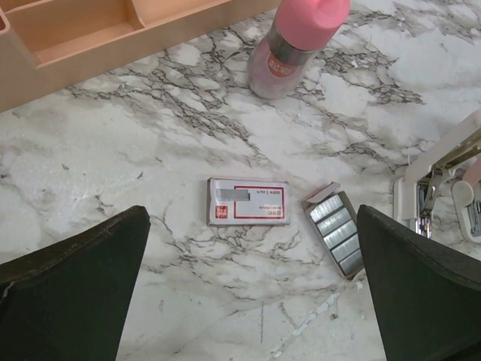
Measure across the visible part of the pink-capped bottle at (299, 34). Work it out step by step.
Physical size ~ 3.8 cm
Endpoints: (274, 19), (321, 48)
Size in the image = sqrt((321 - 274)**2 + (48 - 19)**2) = 55 px
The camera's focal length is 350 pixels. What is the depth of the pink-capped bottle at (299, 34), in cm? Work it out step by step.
Distance from the camera = focal length * physical size / size in the image = 350 * 3.8 / 55 = 24.2 cm
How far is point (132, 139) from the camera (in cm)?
28.9
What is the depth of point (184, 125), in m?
0.304
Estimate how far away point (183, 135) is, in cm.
30.2
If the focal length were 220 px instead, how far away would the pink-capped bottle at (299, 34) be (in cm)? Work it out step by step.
Distance from the camera = focal length * physical size / size in the image = 220 * 3.8 / 55 = 15.2 cm
